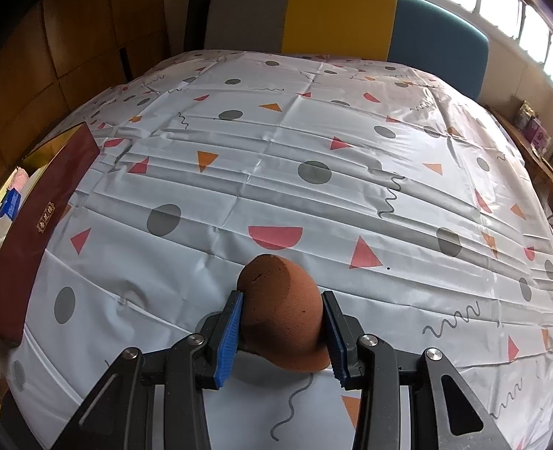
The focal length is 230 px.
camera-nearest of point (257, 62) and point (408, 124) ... point (408, 124)
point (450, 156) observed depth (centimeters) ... 23
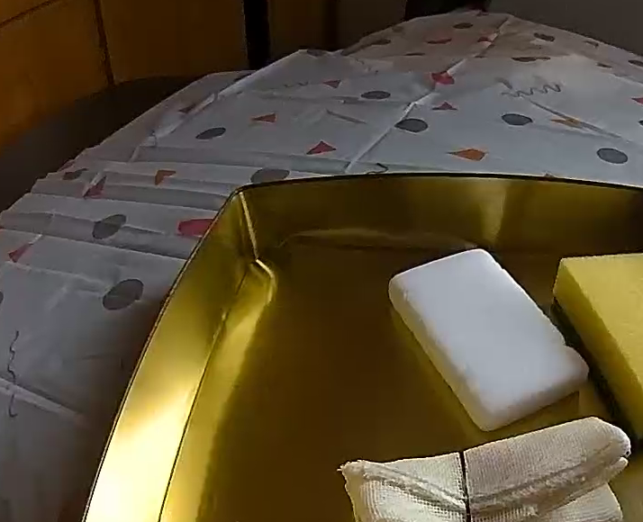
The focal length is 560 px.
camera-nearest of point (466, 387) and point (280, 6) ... point (466, 387)
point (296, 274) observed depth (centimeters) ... 34
